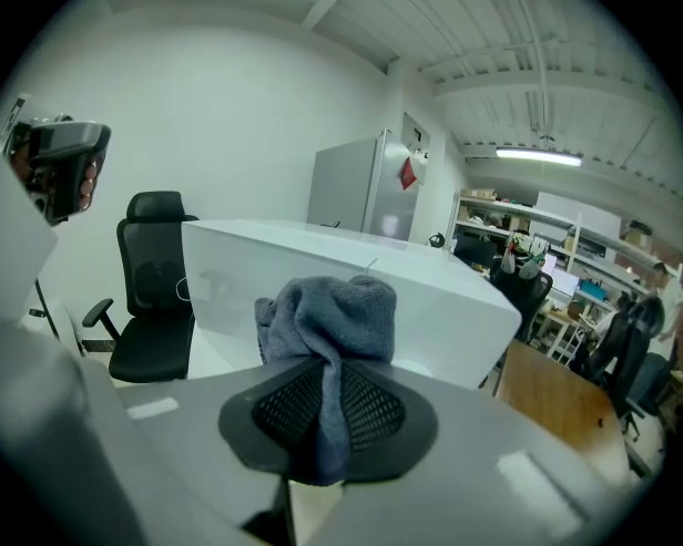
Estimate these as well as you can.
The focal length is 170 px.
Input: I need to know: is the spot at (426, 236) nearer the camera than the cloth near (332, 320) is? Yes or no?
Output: No
